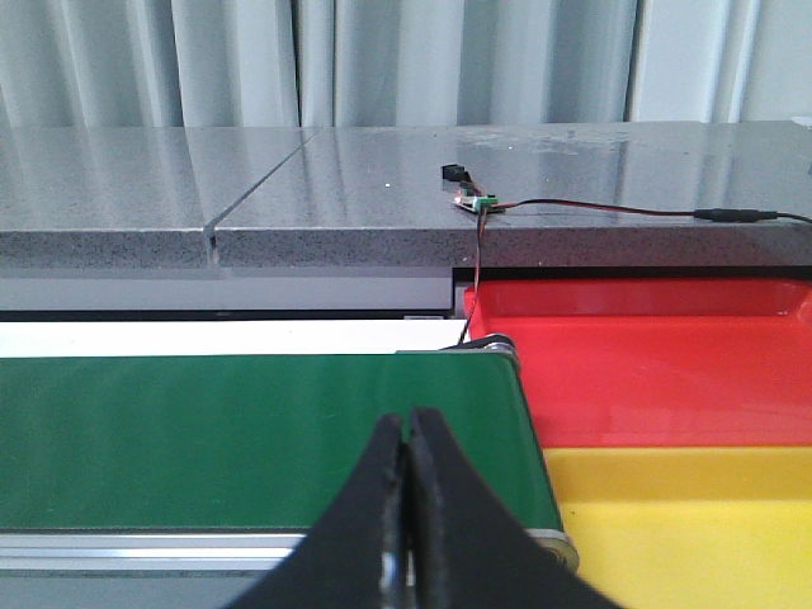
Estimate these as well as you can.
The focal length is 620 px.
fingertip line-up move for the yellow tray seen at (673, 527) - 15 cm to the right, 18 cm down
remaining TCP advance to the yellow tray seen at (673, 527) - 18 cm
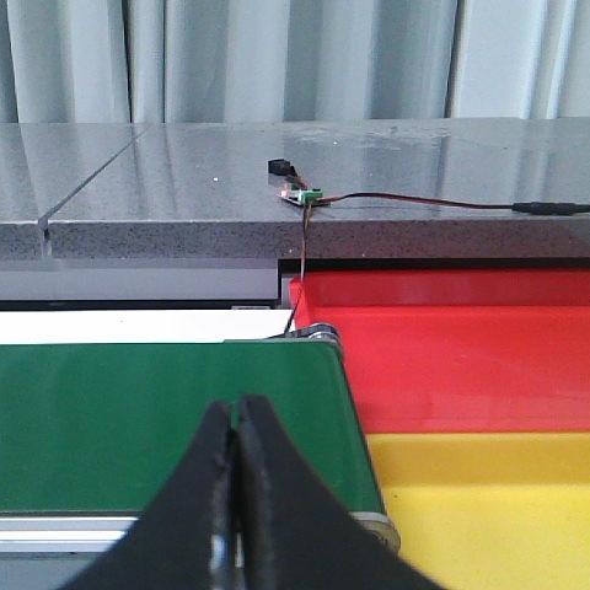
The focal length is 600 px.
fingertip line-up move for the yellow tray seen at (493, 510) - 15 cm to the right, 18 cm down
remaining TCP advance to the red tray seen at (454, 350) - 37 cm
